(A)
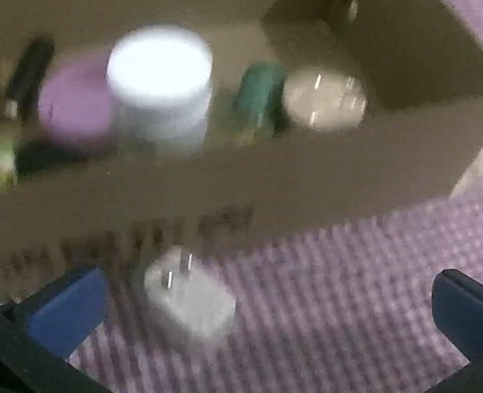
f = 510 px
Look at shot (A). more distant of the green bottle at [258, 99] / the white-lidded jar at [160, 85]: the green bottle
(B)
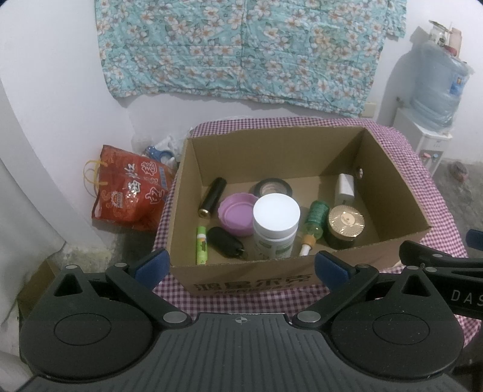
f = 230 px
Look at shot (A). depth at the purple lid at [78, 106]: 0.330 meters
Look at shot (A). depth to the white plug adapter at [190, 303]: 0.235 meters
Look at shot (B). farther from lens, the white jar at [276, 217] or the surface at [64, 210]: the surface at [64, 210]
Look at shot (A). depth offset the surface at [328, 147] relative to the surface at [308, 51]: -0.176 meters
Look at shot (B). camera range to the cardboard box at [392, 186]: 0.275 meters
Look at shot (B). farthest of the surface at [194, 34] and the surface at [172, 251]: the surface at [194, 34]
